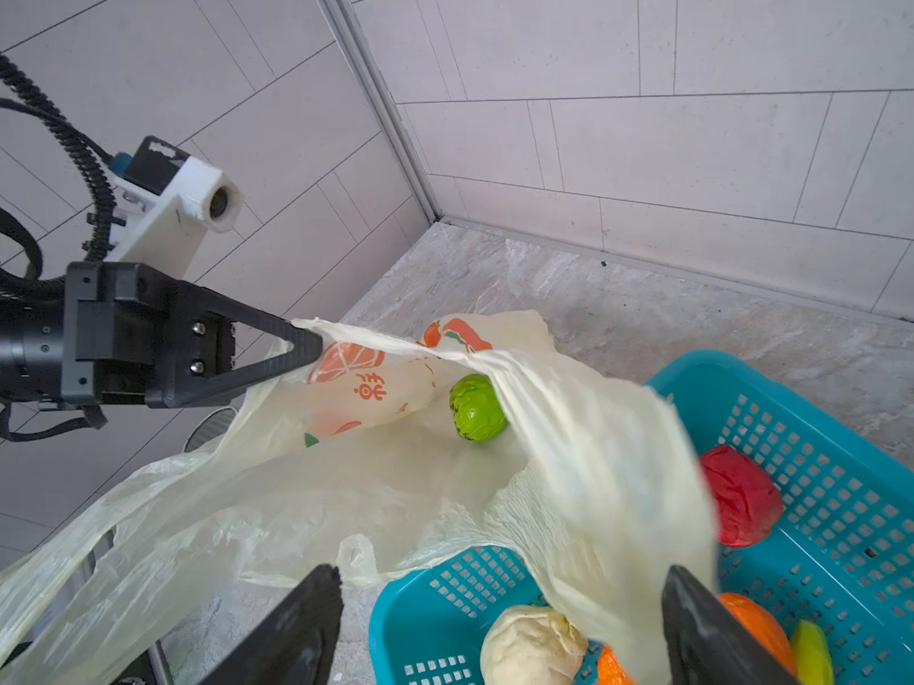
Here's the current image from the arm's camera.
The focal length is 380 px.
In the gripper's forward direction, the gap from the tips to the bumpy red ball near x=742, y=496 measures 154 millimetres.
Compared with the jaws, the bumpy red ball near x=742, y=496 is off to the right.
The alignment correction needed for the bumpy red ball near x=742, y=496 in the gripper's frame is 184 millimetres right and 128 millimetres down.
